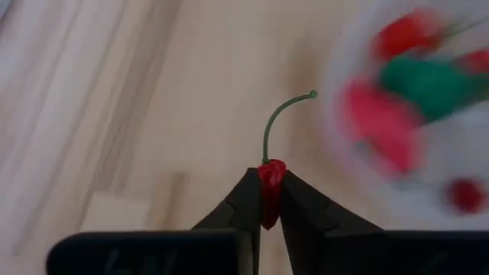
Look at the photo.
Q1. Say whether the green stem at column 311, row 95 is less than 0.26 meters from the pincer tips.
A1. yes

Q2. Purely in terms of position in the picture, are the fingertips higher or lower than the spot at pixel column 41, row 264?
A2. higher

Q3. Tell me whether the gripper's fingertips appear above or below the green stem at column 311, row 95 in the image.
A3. below

